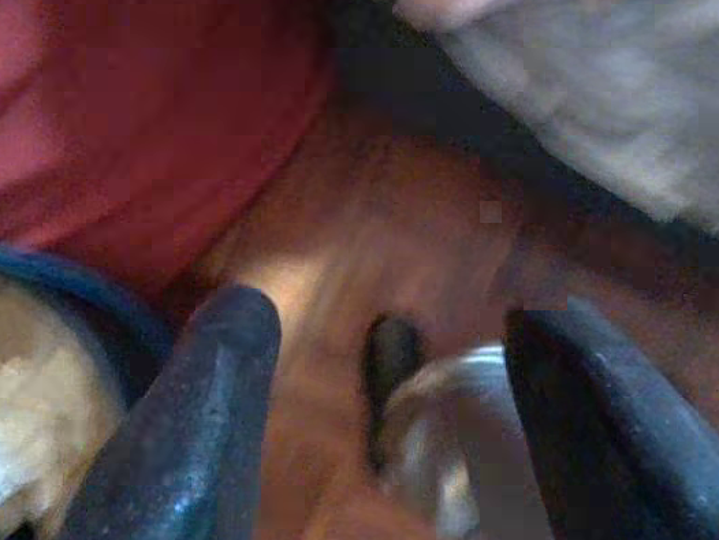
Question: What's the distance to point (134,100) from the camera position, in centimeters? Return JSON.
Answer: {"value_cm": 34}

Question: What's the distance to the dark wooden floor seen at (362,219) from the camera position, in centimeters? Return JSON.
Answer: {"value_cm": 63}

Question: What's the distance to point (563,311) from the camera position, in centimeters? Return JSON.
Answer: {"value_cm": 9}

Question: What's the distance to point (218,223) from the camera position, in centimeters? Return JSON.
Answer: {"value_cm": 53}

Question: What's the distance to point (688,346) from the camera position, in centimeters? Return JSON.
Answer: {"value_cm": 67}

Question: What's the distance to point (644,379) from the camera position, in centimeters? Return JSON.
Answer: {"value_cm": 7}

